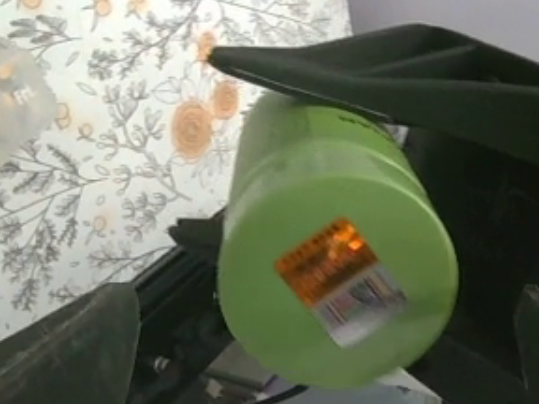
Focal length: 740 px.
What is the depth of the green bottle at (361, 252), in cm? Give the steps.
Real span ≈ 4.9 cm
Opposite edges: (225, 226), (458, 271)
Apparent span = sqrt((458 - 225)^2 + (271 - 226)^2) = 237 px
Depth = focal length * real span / apparent span = 740 * 4.9 / 237 = 15.3 cm
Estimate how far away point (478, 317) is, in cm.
22.1
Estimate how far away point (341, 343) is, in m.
0.16
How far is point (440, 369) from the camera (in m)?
0.21
